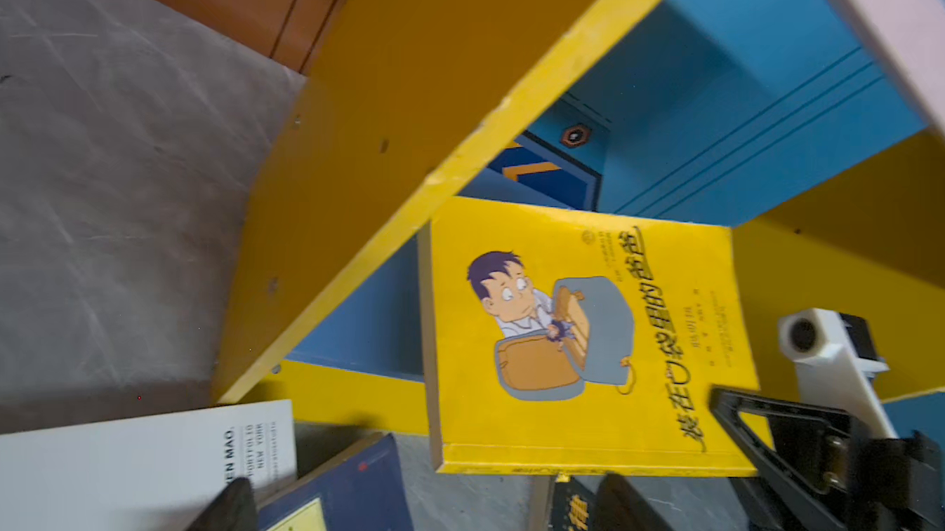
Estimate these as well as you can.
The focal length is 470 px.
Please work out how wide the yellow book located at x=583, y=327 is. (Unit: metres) It measures about 0.155 m.
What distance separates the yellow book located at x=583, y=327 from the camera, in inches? The camera is 11.2 in from the yellow book located at x=583, y=327.
